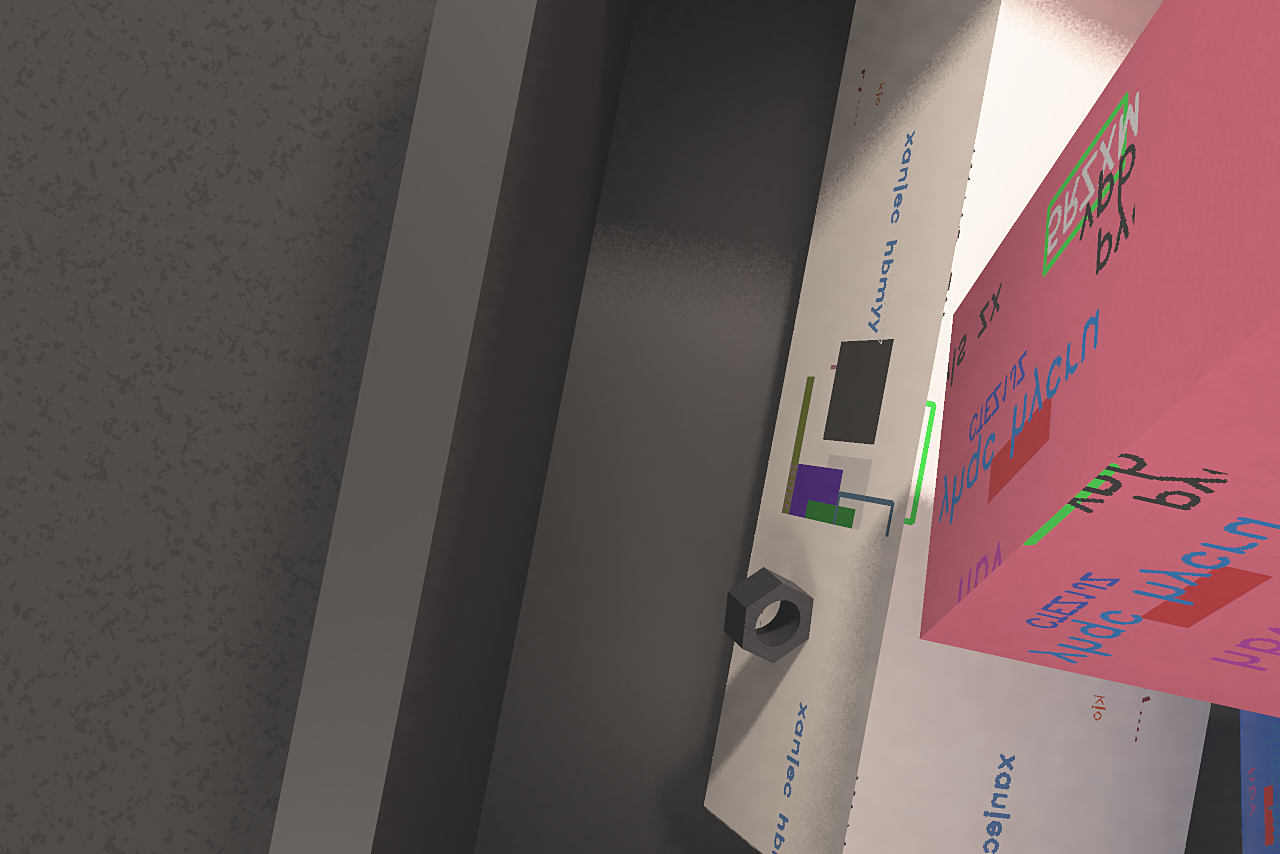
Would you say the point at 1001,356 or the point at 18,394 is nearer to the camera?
the point at 1001,356

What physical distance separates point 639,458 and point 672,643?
4.8 cm

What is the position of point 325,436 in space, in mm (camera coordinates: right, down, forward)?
(-81, 2, 372)

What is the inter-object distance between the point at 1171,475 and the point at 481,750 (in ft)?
0.700

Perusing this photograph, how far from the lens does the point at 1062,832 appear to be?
0.288m

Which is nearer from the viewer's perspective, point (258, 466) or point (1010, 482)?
point (1010, 482)

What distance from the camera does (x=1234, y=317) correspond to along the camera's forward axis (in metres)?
0.132

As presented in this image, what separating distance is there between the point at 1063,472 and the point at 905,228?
136mm

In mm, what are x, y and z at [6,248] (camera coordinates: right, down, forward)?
(-165, -47, 375)

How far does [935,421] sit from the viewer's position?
0.276 metres

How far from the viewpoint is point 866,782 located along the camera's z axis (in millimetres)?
274

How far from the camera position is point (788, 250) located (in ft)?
1.207

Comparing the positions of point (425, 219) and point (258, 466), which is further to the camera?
point (258, 466)

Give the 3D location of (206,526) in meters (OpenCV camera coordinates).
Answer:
(-0.112, 0.026, 0.372)

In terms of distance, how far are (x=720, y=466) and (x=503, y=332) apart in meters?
0.142

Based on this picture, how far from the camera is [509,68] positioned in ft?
0.663

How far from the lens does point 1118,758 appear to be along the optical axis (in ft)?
0.955

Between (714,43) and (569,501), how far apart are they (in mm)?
123

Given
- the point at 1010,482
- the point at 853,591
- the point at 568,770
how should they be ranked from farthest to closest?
1. the point at 568,770
2. the point at 853,591
3. the point at 1010,482

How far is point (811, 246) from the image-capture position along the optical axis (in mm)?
341

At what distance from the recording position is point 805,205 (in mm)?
368

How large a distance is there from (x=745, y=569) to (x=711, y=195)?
0.096 metres

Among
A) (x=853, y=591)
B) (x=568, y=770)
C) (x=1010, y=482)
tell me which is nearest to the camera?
(x=1010, y=482)
